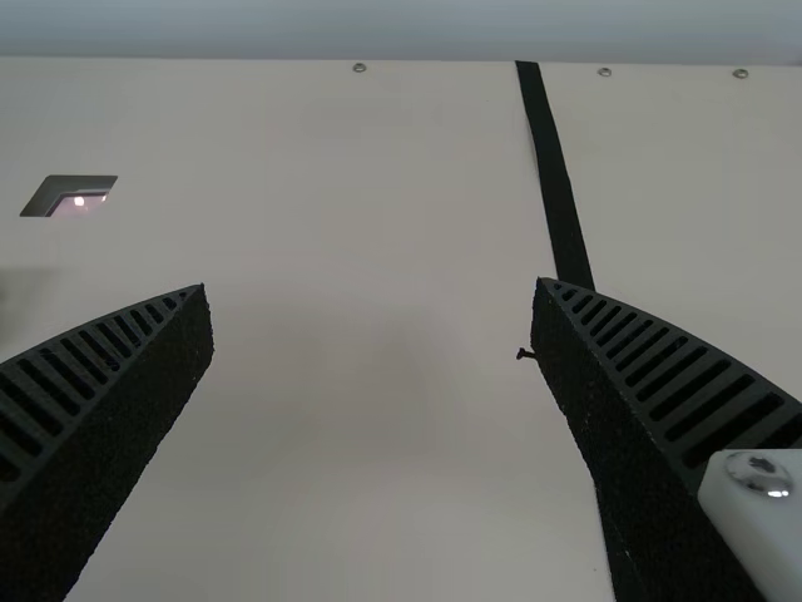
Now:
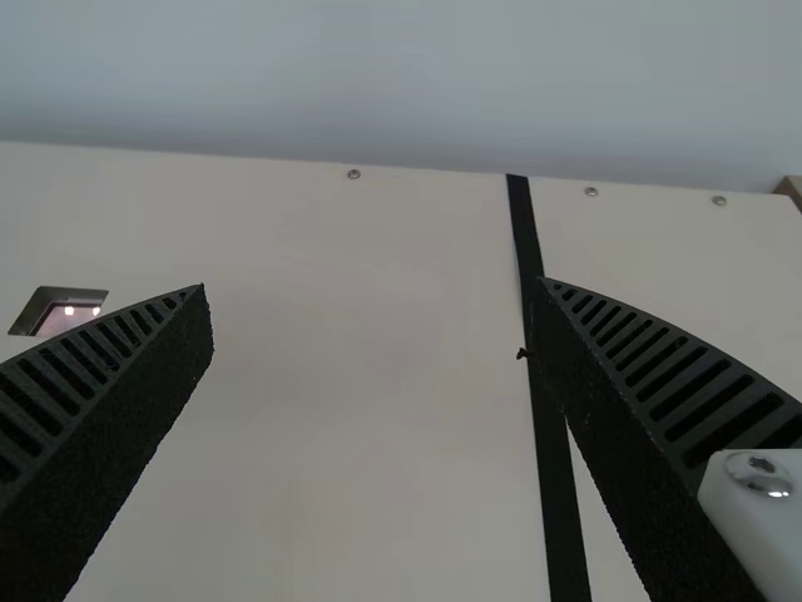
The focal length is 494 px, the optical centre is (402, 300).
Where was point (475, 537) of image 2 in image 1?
[501, 372]
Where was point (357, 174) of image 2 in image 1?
[363, 68]
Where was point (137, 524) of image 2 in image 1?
hidden
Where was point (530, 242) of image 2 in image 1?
[544, 119]
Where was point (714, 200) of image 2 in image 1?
[736, 73]
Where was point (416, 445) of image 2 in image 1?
[436, 296]
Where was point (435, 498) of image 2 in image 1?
[458, 340]
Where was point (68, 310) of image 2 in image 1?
[77, 200]
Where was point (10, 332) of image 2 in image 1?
[22, 215]
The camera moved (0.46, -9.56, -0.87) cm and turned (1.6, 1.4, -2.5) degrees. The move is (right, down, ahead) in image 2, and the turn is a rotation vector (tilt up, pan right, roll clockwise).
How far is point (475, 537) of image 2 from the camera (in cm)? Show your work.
Same point in image 1: (501, 372)
Lens distortion: small
Without the rotation = (501, 372) rotated by (-1.6, -1.4, 2.5) degrees = (485, 390)
Shift in y = 390 - 537 = -147 px
Pixels from centre = 390 - 300 = 90 px
Depth = (focal length * move down - pixels from centre * move ahead) / shift = (494 * (-9.56) - 90 * (-0.87)) / (-147) = (-4722.64 - (-78.3)) / (-147) = -4644.34 / (-147) = 31.6 cm
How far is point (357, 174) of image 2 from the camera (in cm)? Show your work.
Same point in image 1: (363, 68)
Lens distortion: small
Without the rotation = (363, 68) rotated by (-1.6, -1.4, 2.5) degrees = (361, 82)
Shift in y = 82 - 174 = -92 px
Pixels from centre = 82 - 300 = -218 px
Depth = (focal length * move down - pixels from centre * move ahead) / shift = (494 * (-9.56) - (-218) * (-0.87)) / (-92) = (-4722.64 - 189.66) / (-92) = -4912.3 / (-92) = 53.4 cm
